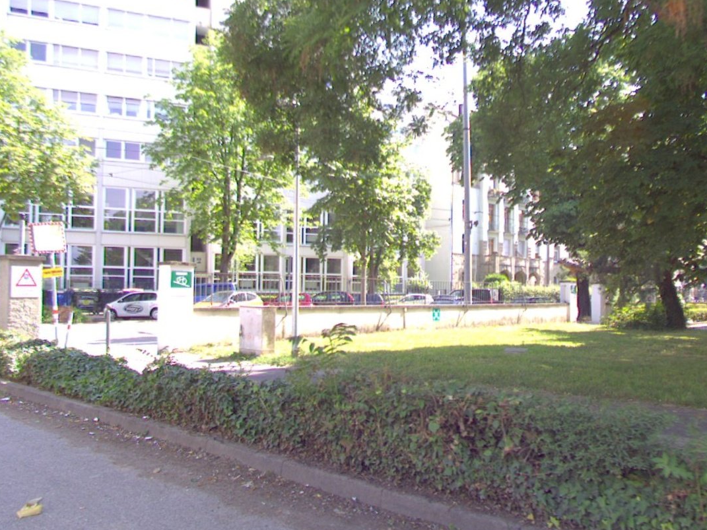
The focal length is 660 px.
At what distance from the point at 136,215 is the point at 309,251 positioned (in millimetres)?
14285

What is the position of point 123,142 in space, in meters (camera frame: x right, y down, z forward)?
(-14.89, -7.74, 44.08)

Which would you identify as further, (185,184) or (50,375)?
(185,184)

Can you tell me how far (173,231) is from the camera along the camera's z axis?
4931 centimetres

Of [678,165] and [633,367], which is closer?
[633,367]

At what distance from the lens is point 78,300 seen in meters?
38.2

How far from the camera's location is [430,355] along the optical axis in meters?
12.8

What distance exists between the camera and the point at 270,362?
477 inches

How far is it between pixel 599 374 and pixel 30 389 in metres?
7.64

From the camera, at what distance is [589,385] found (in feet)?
26.9

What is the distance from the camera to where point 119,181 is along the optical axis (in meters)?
43.8

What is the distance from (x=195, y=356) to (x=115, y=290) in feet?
105

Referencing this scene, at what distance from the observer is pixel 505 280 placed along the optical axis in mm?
63183

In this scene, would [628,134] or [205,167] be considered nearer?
[628,134]

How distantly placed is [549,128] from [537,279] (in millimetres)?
63858

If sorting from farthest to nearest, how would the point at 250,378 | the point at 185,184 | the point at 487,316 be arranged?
the point at 185,184, the point at 487,316, the point at 250,378

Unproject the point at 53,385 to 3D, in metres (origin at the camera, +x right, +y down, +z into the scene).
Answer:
(-3.54, 1.39, 8.08)

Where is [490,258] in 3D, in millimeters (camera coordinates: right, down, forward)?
(14233, -660, 67605)

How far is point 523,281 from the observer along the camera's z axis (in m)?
71.7

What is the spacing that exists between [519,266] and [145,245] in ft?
135

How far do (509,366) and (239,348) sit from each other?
6.62m

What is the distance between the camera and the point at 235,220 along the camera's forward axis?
125ft

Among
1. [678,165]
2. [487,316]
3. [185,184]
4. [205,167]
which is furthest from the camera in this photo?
[185,184]
